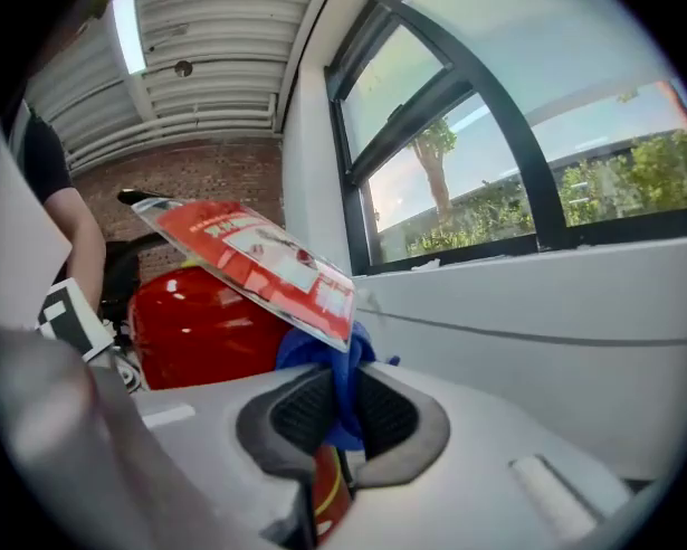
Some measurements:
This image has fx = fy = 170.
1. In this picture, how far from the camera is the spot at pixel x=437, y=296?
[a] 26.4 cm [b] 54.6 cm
a
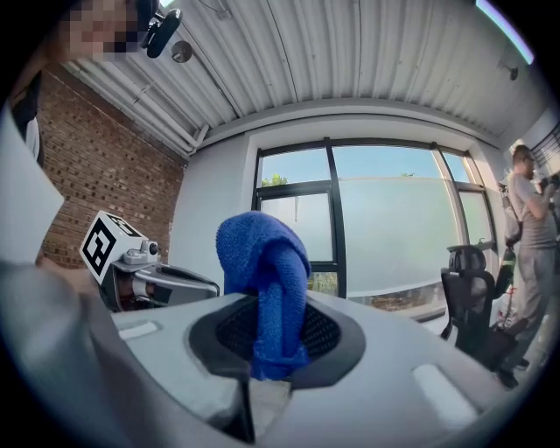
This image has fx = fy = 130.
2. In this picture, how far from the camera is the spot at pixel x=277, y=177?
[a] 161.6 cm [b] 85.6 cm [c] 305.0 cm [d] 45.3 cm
a
